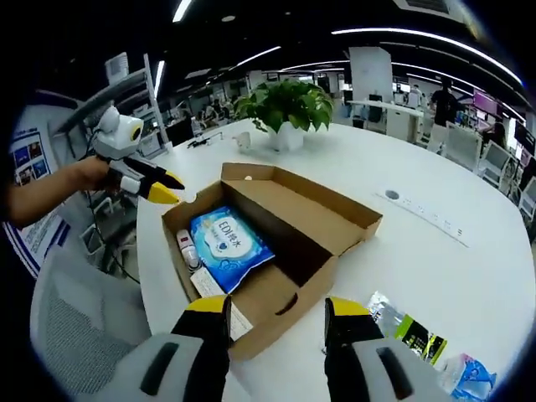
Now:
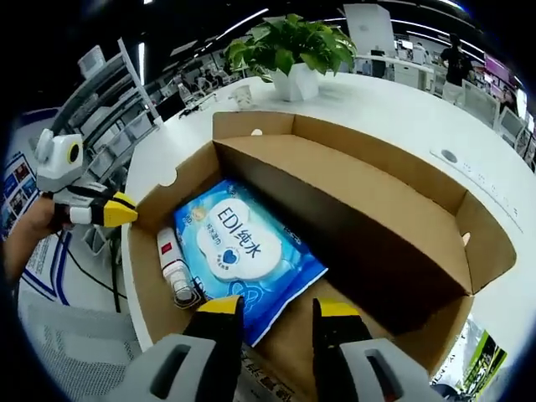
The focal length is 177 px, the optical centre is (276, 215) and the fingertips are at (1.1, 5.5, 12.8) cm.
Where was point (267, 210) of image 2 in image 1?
[247, 225]
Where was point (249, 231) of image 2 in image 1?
[236, 234]
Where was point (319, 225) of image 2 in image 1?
[275, 235]
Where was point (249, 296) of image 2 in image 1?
[231, 267]
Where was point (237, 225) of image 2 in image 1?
[229, 231]
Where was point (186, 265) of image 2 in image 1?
[196, 249]
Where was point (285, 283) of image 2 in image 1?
[251, 261]
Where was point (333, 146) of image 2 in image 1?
[296, 190]
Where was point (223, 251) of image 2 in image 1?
[219, 243]
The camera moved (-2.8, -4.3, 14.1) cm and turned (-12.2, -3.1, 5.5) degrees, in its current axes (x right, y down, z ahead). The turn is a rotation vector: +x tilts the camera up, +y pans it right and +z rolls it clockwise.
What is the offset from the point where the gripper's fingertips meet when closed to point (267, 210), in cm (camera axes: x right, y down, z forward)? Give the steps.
Same point in image 1: (247, 225)
Lens distortion: small
With the camera's turn undone = (247, 225) rotated by (12.2, 3.1, -5.5) degrees = (256, 189)
Parallax in y = 189 - 210 = -21 px
Pixels from centre = 189 - 215 = -26 px
Depth = (focal length * move down - pixels from centre * move ahead) / parallax = (177 * (-4.3) - (-26) * 14.1) / (-21) = (-761.1 - (-366.6)) / (-21) = -394.5 / (-21) = 18.8 cm
Right of the camera = (x - centre x) * depth / focal length = (267 - 276) * 18.8 / 177 = -1.0 cm
Down from the camera = (y - centre y) * depth / focal length = (210 - 215) * 18.8 / 177 = -0.5 cm
Offset = (right, down, depth) - fingertips = (-1.0, -0.5, 18.8) - (1.1, 5.5, 12.8) = (-2.1, -6.0, 6.0) cm
Between the fingers? no
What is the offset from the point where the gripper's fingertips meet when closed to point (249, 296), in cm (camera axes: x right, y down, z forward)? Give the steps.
Same point in image 1: (231, 267)
Lens distortion: small
With the camera's turn undone = (231, 267) rotated by (12.2, 3.1, -5.5) degrees = (246, 231)
Parallax in y = 231 - 296 = -65 px
Pixels from centre = 231 - 215 = 16 px
Depth = (focal length * move down - pixels from centre * move ahead) / parallax = (177 * (-4.3) - 16 * 14.1) / (-65) = (-761.1 - 225.6) / (-65) = -986.7 / (-65) = 15.2 cm
Right of the camera: about -2.4 cm
Down from the camera: about 7.6 cm
Offset = (right, down, depth) - fingertips = (-2.4, 7.6, 15.2) - (1.1, 5.5, 12.8) = (-3.5, 2.1, 2.4) cm
Between the fingers? no
